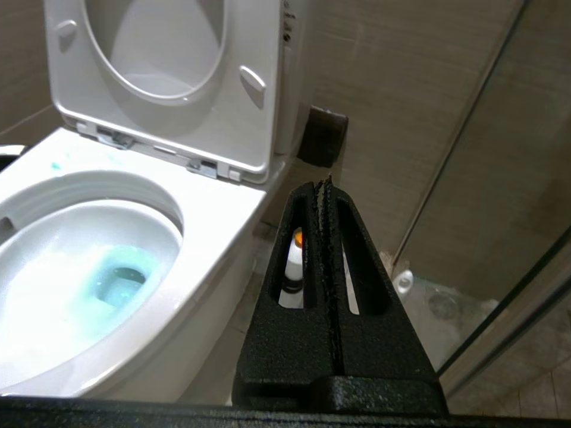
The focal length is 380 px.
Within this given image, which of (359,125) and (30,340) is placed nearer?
(30,340)

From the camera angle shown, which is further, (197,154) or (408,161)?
(408,161)

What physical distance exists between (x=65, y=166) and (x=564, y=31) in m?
0.847

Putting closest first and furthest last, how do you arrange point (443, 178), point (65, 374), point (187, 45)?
point (65, 374) → point (187, 45) → point (443, 178)

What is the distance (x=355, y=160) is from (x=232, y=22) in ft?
1.633

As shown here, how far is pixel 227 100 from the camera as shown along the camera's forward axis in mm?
568

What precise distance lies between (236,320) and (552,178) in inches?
29.61

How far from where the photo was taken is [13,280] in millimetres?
584

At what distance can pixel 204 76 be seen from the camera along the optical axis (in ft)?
1.858

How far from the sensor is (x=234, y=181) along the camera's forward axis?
0.647 m

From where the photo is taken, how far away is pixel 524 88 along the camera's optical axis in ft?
2.273

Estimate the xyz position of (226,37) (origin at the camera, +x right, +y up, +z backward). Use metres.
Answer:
(-0.079, 0.238, -0.513)

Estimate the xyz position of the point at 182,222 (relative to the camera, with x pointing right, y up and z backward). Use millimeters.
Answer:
(-159, -12, -588)

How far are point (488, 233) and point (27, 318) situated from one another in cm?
94.0

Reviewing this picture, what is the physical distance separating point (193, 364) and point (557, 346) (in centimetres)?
92.2

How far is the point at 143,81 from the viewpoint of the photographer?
0.595 m

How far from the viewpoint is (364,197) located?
98.1 cm

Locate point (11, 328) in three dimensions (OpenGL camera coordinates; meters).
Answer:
(-0.401, -0.167, -0.548)

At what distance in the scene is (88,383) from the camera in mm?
395

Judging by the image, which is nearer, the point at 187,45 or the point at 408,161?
the point at 187,45

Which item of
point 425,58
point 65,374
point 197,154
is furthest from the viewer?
point 425,58

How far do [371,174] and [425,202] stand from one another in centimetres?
14.2

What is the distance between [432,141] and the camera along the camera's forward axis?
82.7 centimetres
